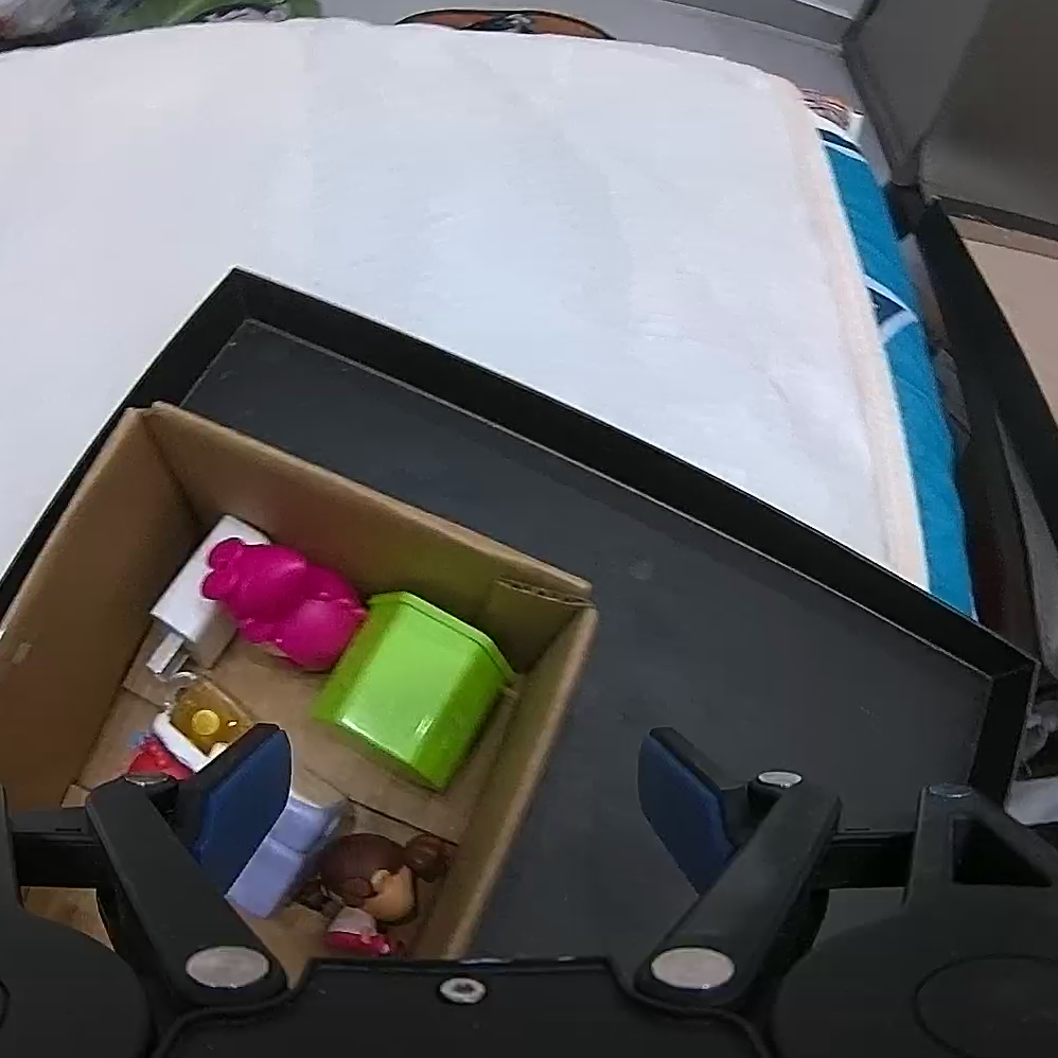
Can the hand, opened 7 centimeters, get around the green container located at (413, 690)? Return JSON.
Answer:
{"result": true}
Please report the distance between the lens and the green container located at (413, 690). Give it in centimeters. Return JSON.
Answer:
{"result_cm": 25.6}
Which of the cardboard box located at (59, 694) and the black tray located at (748, 633) is at the front, depth-wise? Return JSON.
Answer:
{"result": "cardboard box"}
